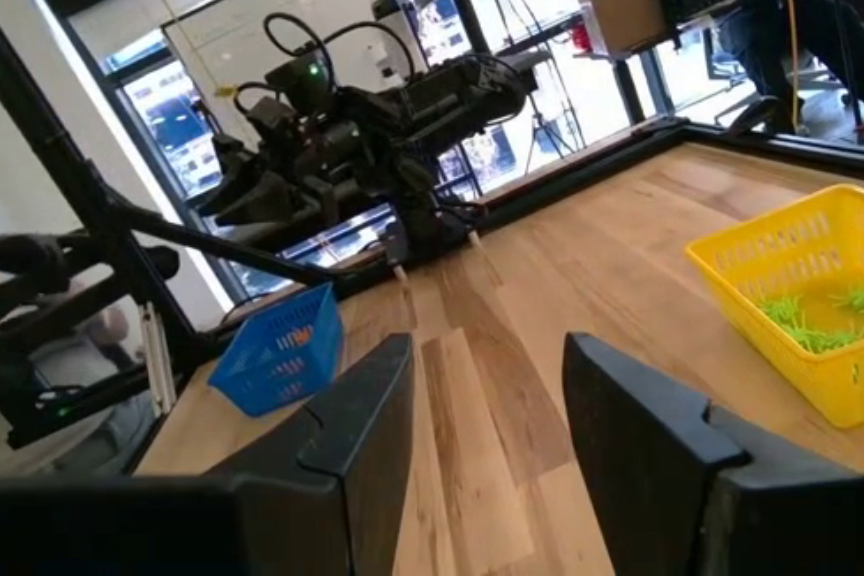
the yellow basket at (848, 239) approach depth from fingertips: 25.9 cm
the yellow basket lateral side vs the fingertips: right
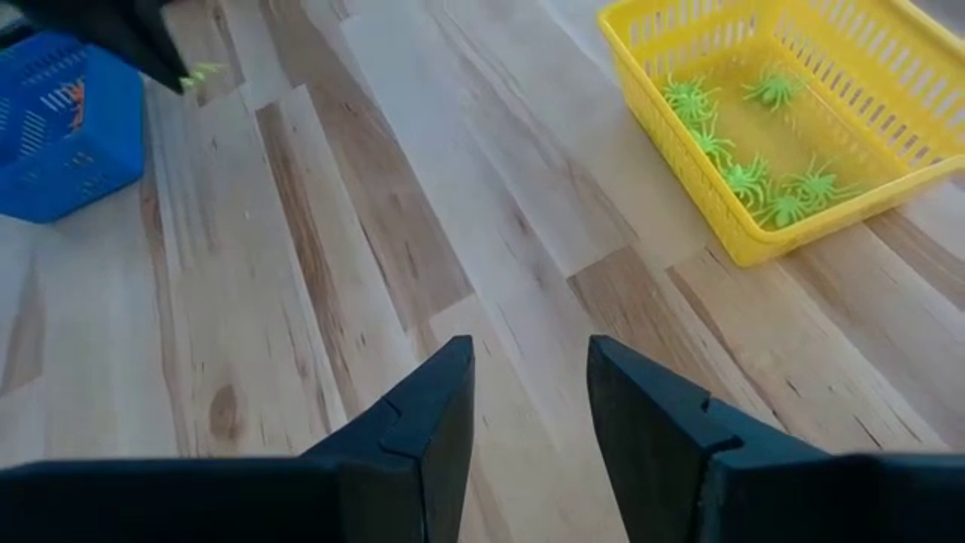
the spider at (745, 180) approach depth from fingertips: 14.9 cm
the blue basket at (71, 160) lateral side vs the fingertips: left
